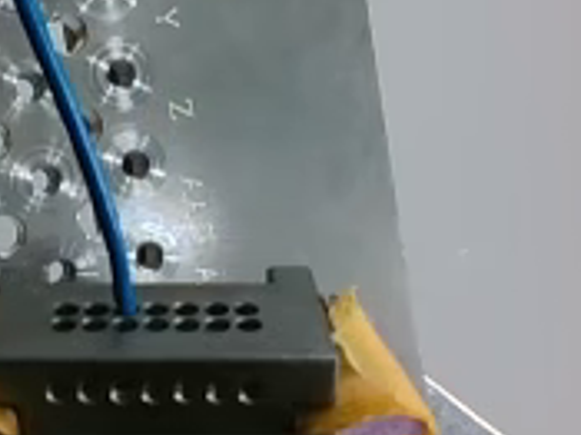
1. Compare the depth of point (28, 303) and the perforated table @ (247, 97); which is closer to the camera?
point (28, 303)
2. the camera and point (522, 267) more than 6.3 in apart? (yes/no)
Yes.
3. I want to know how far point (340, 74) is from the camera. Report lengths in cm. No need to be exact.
23
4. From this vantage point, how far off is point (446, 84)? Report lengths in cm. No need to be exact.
30
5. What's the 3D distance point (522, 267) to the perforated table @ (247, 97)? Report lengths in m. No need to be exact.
0.13
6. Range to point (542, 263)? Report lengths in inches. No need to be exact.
13
